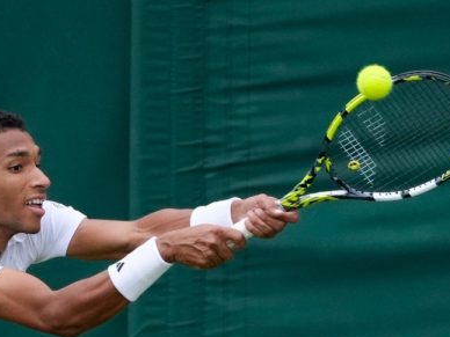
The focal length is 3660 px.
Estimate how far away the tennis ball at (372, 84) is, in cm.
956.2
